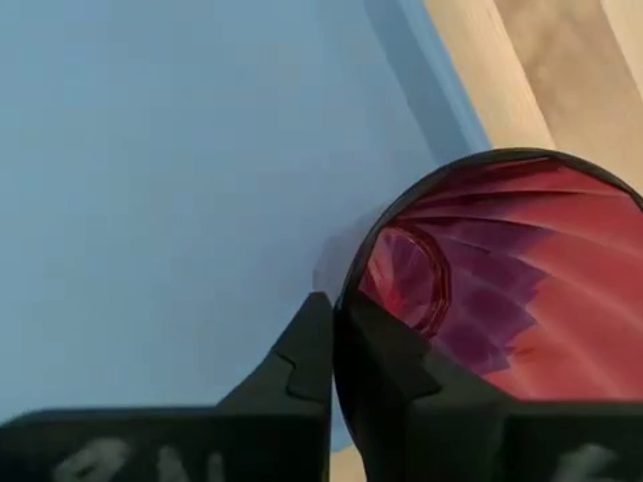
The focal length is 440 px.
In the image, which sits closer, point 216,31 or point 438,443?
point 438,443

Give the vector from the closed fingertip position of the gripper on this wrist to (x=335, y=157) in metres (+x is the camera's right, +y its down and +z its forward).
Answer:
(0.002, -0.061, 0.115)

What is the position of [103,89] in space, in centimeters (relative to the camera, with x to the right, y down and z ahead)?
(-11.6, -8.1, 22.2)

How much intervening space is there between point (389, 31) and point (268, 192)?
103 mm

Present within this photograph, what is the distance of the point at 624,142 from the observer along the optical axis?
0.745 feet

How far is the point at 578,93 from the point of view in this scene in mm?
226

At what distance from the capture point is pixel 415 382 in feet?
0.21

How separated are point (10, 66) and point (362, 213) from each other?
0.20m

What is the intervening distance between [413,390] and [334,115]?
0.18 meters

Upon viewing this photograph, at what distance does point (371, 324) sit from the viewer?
0.274 ft

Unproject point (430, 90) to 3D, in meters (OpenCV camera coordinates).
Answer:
(0.055, -0.076, 0.220)

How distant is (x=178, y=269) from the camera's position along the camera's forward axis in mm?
226

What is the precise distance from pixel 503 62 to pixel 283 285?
0.530 feet

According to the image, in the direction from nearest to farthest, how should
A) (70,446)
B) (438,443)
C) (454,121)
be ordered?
1. (70,446)
2. (438,443)
3. (454,121)

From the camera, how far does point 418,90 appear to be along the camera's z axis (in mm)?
222

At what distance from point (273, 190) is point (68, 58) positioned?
0.431 feet

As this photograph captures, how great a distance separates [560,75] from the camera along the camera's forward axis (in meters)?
0.23

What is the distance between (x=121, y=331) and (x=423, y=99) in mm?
201

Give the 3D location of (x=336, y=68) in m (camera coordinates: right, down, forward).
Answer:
(0.008, -0.089, 0.224)

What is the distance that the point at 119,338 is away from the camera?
0.23 m

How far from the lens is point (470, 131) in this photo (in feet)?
0.71

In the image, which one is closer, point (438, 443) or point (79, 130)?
point (438, 443)

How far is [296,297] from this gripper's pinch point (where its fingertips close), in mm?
119

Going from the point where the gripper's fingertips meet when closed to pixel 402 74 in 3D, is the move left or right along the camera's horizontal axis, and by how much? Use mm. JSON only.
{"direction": "right", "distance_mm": 37}

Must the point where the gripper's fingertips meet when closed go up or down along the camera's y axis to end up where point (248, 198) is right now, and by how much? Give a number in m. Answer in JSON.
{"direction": "up", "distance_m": 0.040}

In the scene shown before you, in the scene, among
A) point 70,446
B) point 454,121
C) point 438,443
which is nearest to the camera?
point 70,446

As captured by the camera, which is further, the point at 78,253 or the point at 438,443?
the point at 78,253
